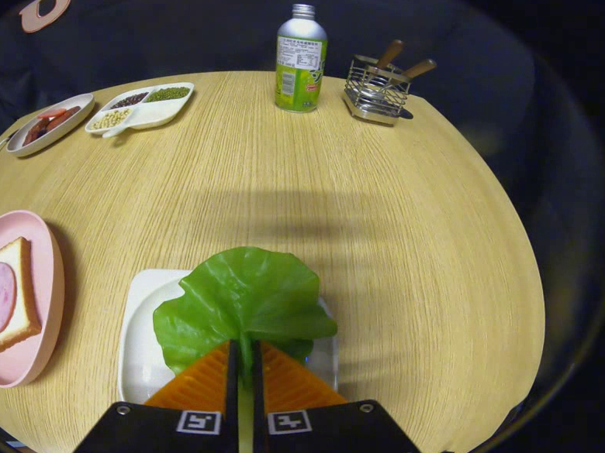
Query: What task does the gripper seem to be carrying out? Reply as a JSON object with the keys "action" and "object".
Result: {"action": "picking up or placing", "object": "green leaf"}
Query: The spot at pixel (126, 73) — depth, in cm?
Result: 45.0 cm.
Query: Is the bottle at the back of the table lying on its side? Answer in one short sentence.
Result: No, the bottle is standing upright.
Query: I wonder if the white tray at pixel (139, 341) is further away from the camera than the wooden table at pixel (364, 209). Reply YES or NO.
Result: NO.
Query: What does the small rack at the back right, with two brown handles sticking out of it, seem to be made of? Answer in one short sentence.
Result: The rack seems to be made of metal.
